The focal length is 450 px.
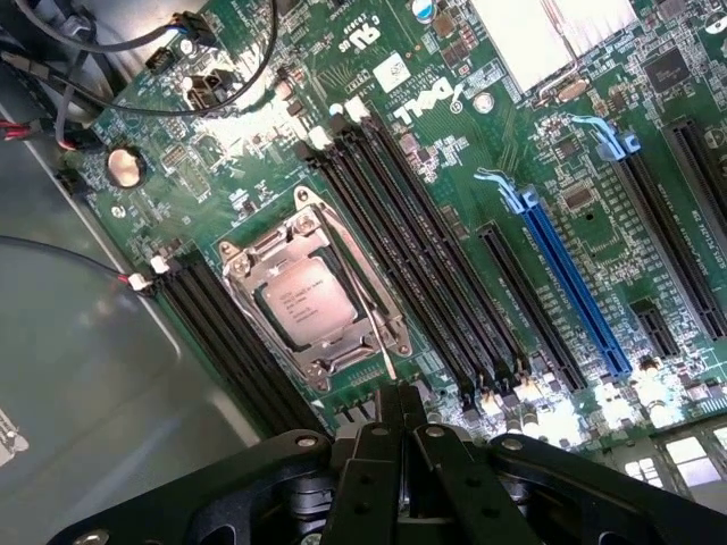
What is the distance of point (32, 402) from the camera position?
19.3cm

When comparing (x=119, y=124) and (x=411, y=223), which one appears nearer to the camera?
(x=411, y=223)

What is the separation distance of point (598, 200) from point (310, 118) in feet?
0.44

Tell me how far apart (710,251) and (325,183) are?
0.17 meters

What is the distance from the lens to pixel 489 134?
0.632 feet

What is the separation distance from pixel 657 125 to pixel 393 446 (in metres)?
0.17

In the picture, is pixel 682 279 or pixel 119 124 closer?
pixel 682 279

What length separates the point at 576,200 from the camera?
0.19 m

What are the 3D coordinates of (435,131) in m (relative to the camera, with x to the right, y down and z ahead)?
(0.032, -0.065, 0.198)

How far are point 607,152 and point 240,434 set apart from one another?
253 mm

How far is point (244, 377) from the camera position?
0.27 metres

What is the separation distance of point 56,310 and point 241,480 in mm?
186

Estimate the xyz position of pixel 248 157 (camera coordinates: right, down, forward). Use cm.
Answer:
(-5.8, -6.1, 22.6)

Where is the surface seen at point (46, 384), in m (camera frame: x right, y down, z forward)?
(-0.144, 0.049, 0.201)

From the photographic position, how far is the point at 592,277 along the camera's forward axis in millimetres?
201

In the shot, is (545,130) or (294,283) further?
(294,283)

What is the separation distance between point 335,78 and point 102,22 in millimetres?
140

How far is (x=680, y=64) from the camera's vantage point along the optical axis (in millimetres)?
167

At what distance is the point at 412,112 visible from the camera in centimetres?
19.8

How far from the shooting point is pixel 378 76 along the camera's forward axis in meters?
0.20

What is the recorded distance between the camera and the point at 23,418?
0.19 meters
